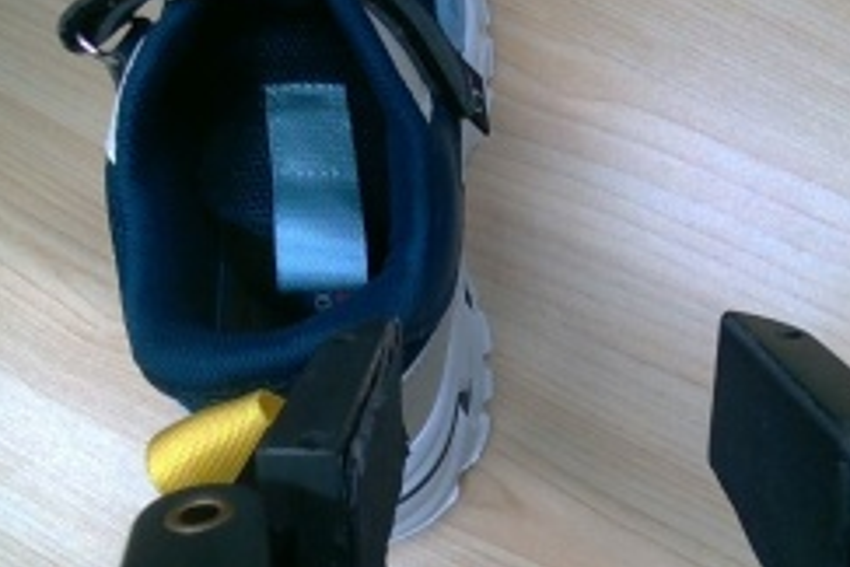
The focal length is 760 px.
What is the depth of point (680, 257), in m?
0.235
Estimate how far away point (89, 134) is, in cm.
24.6
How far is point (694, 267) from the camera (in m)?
0.234
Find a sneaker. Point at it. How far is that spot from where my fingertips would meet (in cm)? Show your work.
Where the fingertips would meet: at (555, 362), depth: about 11.2 cm
Sneaker: at (299, 120), depth: about 18.4 cm
Forward = object depth - fingertip depth = 18.4 - 11.2 = 7.2 cm
Right of the fingertips: about -5.7 cm
Down from the fingertips: about -5.4 cm
Straight-line distance = sqrt(forward^2 + right^2 + down^2) = sqrt(7.2^2 + (-5.7)^2 + (-5.4)^2) = 10.7 cm
